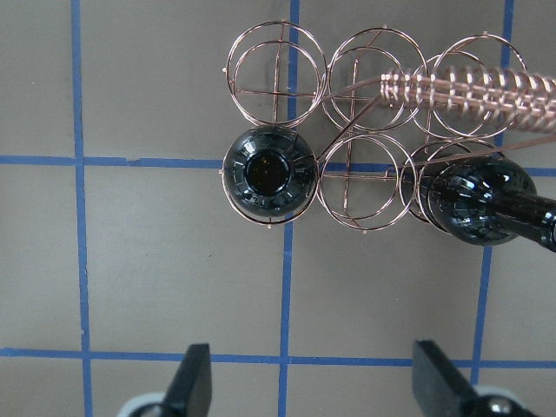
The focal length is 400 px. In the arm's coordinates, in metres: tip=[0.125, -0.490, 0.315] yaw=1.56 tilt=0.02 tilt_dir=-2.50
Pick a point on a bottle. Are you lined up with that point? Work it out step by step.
Bottle: at (481, 199)
Where the gripper would land: (293, 236)
Gap right in the image ≈ 0.132 m
Gap up in the image ≈ 0.052 m
Image right, in the arm's axes = (cos(yaw), sin(yaw)) = (cos(1.56), sin(1.56)) = (0.011, 1.000)
Image up, in the arm's axes = (-sin(yaw), cos(yaw)) = (-1.000, 0.011)
Move = gap right * image right + gap up * image up = 0.132 * (0.011, 1.000) + 0.052 * (-1.000, 0.011) = (-0.051, 0.133) m
Target = tip + move = (0.125, -0.490) + (-0.051, 0.133) = (0.074, -0.357) m
Distance to move = sqrt((-0.051)^2 + 0.133^2) = 0.142 m
Lined up (within 0.02 m)? 0.142 >= 0.02, so no
